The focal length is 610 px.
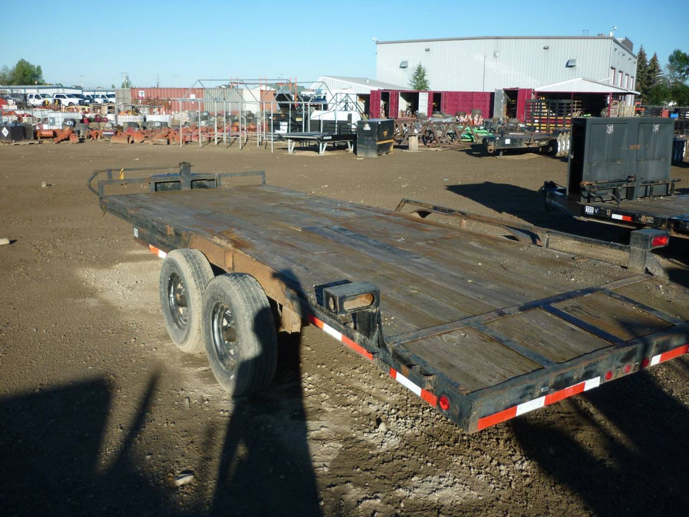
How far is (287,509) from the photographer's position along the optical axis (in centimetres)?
323

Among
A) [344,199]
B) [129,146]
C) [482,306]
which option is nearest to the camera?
[482,306]

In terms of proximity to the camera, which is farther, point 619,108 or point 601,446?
point 619,108

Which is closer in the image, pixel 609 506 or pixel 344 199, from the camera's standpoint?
pixel 609 506

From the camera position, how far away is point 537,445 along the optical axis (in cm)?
389

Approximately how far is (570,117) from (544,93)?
1040 centimetres

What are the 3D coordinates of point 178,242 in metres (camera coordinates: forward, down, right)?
(5.23, -0.14, -1.43)

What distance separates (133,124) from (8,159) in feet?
52.5

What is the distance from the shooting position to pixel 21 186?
48.1ft

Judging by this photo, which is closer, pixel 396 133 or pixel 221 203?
pixel 221 203

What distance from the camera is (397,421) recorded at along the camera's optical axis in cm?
417

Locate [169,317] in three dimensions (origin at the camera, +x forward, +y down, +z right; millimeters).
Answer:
(5375, 521, -1546)

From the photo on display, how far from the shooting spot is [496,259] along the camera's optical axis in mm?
4586

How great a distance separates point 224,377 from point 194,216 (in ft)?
6.99

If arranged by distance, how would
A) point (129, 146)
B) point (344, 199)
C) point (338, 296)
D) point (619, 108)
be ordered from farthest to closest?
point (619, 108) > point (129, 146) > point (344, 199) > point (338, 296)

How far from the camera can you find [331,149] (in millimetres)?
27422

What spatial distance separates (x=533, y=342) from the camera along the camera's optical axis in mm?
3068

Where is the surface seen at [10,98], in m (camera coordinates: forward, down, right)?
(62.69, -16.45, -34.31)

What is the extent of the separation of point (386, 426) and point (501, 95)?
45.2 metres

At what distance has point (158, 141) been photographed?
97.7 ft

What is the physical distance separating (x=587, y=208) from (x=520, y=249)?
162 inches

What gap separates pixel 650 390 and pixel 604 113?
34342 millimetres

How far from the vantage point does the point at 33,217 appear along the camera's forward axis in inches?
436
